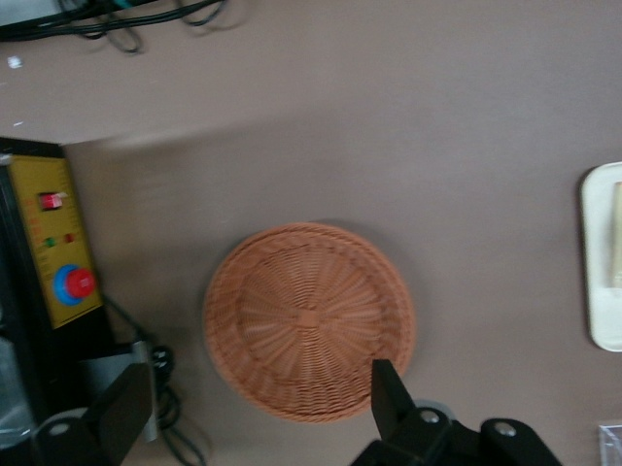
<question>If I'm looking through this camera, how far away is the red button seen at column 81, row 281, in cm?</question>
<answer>Around 54.0 centimeters.</answer>
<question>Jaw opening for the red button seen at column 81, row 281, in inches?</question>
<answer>The red button seen at column 81, row 281: about 1.7 inches.</answer>
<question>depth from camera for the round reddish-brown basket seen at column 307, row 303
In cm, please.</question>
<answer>That's 55.5 centimeters.</answer>
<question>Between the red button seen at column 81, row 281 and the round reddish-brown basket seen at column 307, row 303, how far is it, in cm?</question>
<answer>Straight line: 32.9 centimeters.</answer>
